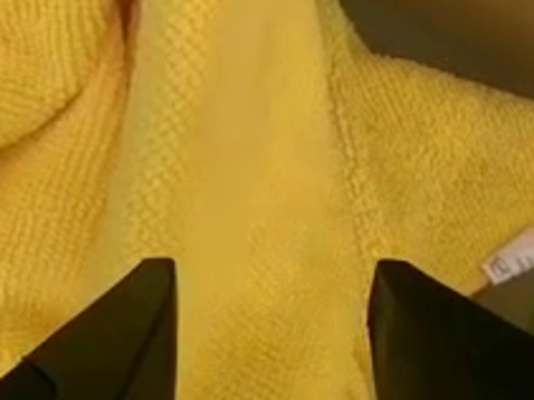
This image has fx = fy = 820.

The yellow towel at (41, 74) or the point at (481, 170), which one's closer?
The yellow towel at (41, 74), it seems.
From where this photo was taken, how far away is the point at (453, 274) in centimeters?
Looks like 23.0 cm.
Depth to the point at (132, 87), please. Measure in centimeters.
Close to 14.2 cm.
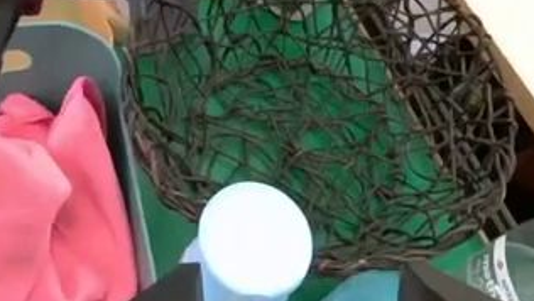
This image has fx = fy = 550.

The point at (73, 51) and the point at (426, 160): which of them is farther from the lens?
The farther one is the point at (426, 160).
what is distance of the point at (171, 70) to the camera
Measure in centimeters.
Roughly 49.7 cm.
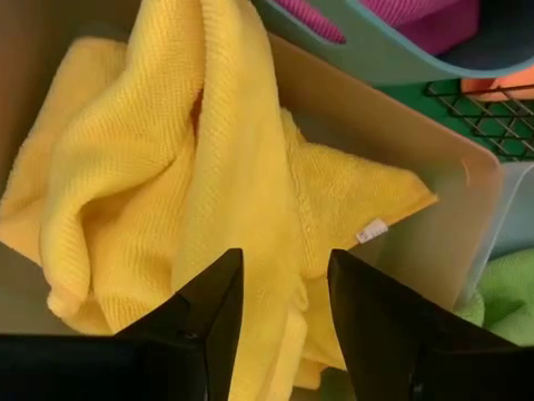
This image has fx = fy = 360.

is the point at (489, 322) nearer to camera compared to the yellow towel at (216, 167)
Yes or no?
No.
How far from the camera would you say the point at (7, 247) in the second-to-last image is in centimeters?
Estimated at 34.6 cm.
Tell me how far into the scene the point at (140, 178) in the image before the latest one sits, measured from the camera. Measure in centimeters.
45.7 cm, roughly.
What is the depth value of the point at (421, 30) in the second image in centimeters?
Roughly 53.9 cm.
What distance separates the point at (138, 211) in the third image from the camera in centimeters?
Approximately 15.3 cm.
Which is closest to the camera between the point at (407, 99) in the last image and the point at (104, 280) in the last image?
Looks like the point at (104, 280) in the last image.
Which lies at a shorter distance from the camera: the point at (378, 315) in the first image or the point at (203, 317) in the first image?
The point at (378, 315) in the first image, by the look of it.
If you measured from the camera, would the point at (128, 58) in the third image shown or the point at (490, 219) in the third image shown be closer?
That would be the point at (128, 58) in the third image shown.
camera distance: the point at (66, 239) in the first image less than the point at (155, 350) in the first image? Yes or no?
No.
